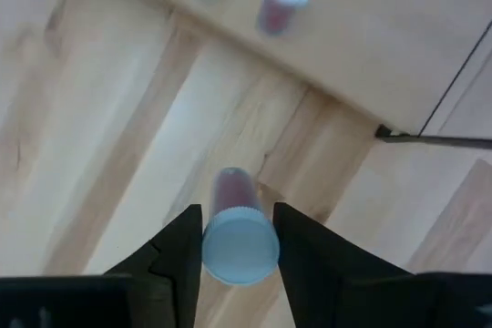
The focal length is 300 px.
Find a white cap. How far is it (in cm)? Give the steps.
Pixel: (240, 240)
Endpoints: (240, 207), (240, 284)
Apparent size = 284 - 207 = 77 px
Actual size: about 2.4 cm
Depth = focal length * actual size / apparent size = 300 * 2.4 / 77 = 9.4 cm
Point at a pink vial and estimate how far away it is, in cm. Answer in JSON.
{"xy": [275, 26], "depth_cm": 21.3}
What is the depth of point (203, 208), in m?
0.274
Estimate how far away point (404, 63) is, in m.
0.213
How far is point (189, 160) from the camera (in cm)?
27.0
